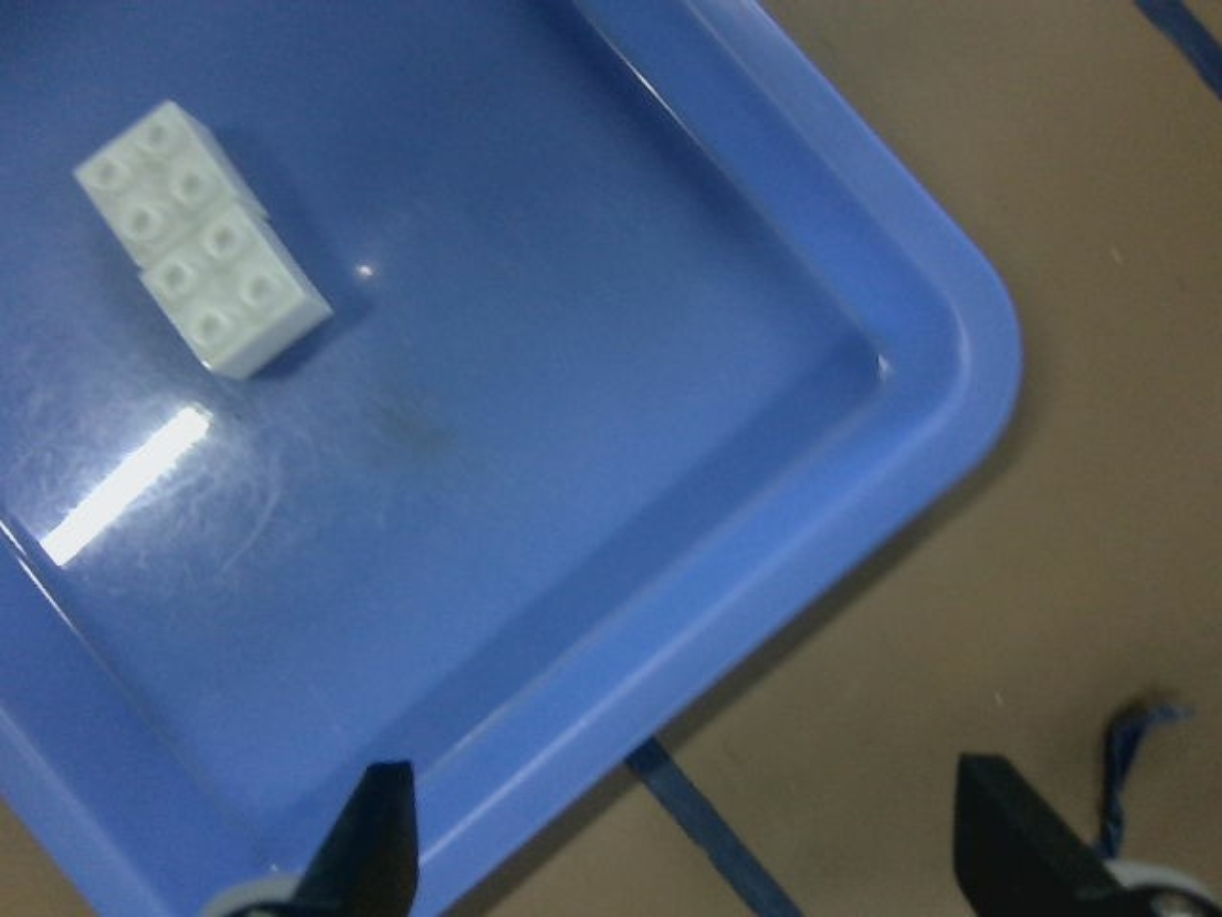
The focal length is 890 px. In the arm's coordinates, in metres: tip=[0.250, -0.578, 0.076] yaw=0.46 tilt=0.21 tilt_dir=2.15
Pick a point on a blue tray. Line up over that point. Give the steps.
Blue tray: at (659, 348)
Where the gripper would land: (672, 725)
Offset right in the picture ~ -0.001 m
Offset up in the picture ~ 0.095 m
Picture right, in the arm's axes = (cos(yaw), sin(yaw)) = (cos(0.46), sin(0.46)) = (0.896, 0.444)
Picture up, in the arm's axes = (-sin(yaw), cos(yaw)) = (-0.444, 0.896)
Move = offset right * picture right + offset up * picture up = -0.001 * (0.896, 0.444) + 0.095 * (-0.444, 0.896) = (-0.043, 0.085) m
New position = tip + move = (0.250, -0.578) + (-0.043, 0.085) = (0.207, -0.493) m
Distance to move = sqrt((-0.043)**2 + 0.085**2) = 0.095 m
Already lined up (within 0.02 m)? 0.095 >= 0.02, so no
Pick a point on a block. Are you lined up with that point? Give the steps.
Block: at (235, 295)
Where the gripper would land: (672, 725)
Offset right in the picture ~ -0.109 m
Offset up in the picture ~ 0.107 m
Picture right, in the arm's axes = (cos(yaw), sin(yaw)) = (cos(0.46), sin(0.46)) = (0.896, 0.444)
Picture up, in the arm's axes = (-sin(yaw), cos(yaw)) = (-0.444, 0.896)
Move = offset right * picture right + offset up * picture up = -0.109 * (0.896, 0.444) + 0.107 * (-0.444, 0.896) = (-0.145, 0.047) m
New position = tip + move = (0.250, -0.578) + (-0.145, 0.047) = (0.105, -0.531) m
Distance to move = sqrt((-0.145)**2 + 0.047**2) = 0.152 m
Lined up (within 0.02 m)? 0.152 >= 0.02, so no
